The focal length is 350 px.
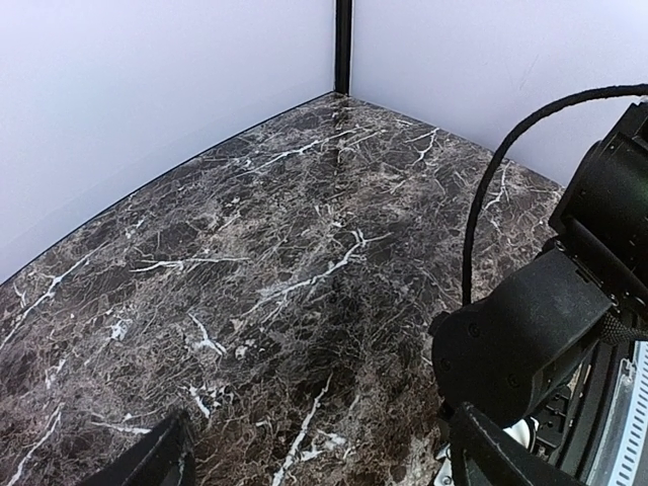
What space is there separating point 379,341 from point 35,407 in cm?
41.2

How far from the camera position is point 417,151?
62.6cm

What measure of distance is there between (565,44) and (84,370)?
3.004 ft

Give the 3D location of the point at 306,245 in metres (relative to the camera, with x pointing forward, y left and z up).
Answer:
(0.459, 0.012, -0.002)

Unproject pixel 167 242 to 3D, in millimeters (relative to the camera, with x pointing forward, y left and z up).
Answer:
(466, 211, 3)

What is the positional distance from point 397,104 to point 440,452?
2.569ft

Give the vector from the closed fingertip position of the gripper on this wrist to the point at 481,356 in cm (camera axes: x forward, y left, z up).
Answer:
(3.3, -6.5, 0.8)

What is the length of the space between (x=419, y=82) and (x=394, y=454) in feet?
2.503

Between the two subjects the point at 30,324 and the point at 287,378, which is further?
the point at 30,324

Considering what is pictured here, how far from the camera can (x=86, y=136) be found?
1.508 ft

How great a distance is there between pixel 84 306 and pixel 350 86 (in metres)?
0.827

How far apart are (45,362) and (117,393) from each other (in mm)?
125

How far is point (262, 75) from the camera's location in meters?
0.685

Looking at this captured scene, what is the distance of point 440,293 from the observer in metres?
0.400

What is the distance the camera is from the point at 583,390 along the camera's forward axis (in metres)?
0.293

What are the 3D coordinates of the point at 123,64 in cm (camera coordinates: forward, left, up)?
(45.0, 31.1, 29.1)

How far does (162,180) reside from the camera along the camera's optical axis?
22.56 inches

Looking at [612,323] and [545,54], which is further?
[545,54]

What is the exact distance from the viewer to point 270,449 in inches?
11.02

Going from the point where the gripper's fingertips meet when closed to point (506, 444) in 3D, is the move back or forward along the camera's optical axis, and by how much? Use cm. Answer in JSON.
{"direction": "back", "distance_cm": 2.8}

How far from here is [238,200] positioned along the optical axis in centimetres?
52.5

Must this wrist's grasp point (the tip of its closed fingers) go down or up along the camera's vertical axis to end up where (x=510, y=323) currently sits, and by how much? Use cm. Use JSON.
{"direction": "up", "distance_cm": 2.5}

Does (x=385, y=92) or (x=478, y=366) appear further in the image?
(x=385, y=92)

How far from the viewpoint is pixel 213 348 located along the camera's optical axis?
354 mm

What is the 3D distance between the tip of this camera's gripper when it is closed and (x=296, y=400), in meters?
0.243

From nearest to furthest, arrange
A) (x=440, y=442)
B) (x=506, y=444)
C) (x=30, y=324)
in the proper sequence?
(x=506, y=444) → (x=440, y=442) → (x=30, y=324)

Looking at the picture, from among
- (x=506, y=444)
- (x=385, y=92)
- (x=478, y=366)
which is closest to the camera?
(x=506, y=444)
